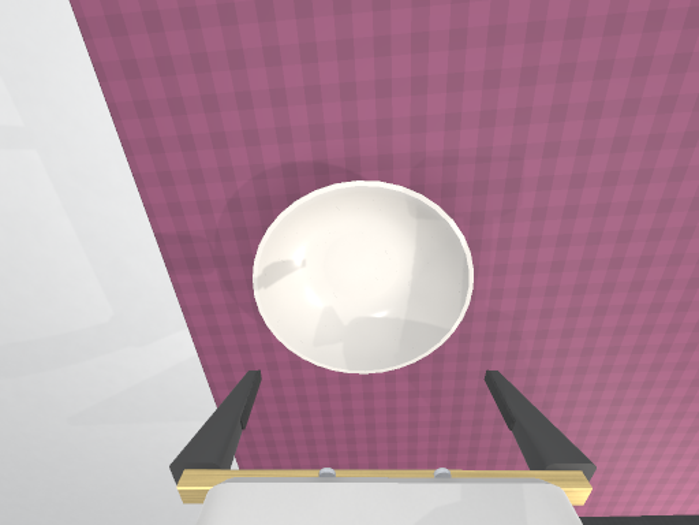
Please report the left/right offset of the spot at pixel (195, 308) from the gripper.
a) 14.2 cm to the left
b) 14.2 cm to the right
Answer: a
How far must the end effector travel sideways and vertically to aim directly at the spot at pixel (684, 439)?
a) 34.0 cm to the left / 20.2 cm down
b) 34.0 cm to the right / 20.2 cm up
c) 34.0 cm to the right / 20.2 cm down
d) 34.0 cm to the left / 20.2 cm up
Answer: c
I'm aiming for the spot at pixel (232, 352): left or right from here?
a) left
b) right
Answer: a
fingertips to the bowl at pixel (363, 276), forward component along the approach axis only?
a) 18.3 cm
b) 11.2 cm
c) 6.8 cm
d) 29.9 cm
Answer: b
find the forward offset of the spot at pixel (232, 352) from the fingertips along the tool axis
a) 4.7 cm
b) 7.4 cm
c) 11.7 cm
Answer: c
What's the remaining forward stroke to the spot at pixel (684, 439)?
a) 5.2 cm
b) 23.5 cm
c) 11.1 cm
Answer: c
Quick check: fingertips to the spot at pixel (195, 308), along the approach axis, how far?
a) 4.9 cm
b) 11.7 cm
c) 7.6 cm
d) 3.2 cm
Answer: b
